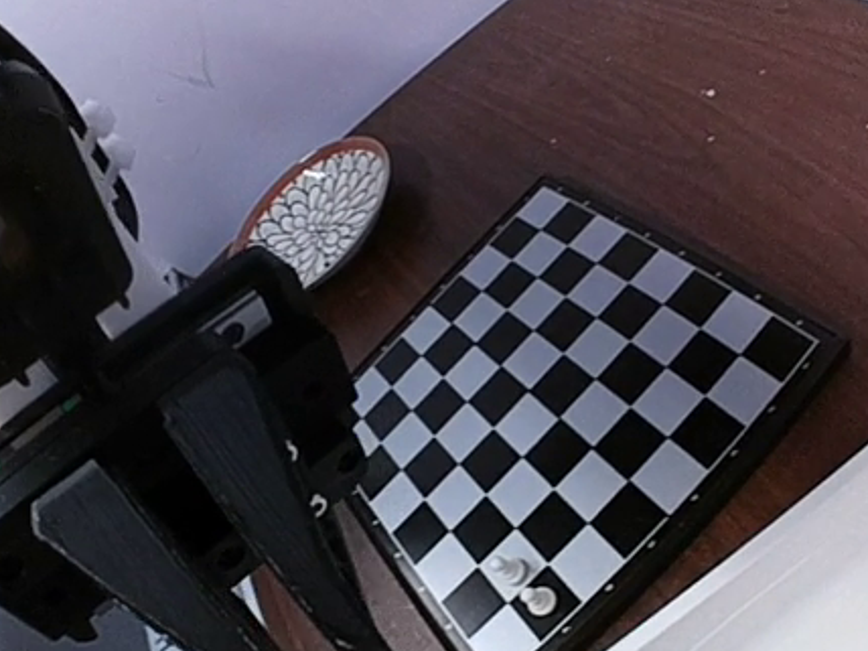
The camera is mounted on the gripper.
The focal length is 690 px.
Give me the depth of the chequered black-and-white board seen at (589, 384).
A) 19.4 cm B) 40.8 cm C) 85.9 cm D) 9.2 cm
B)
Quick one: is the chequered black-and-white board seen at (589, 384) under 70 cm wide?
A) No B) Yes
B)
